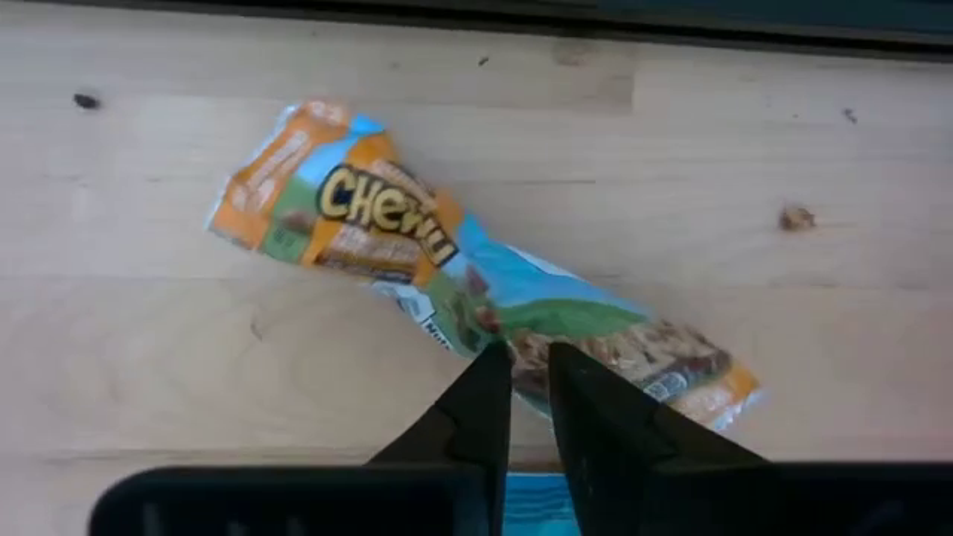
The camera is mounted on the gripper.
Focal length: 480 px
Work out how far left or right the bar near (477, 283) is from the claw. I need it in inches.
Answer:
left by 0.4 in
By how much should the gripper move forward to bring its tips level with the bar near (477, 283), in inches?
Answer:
0.4 in
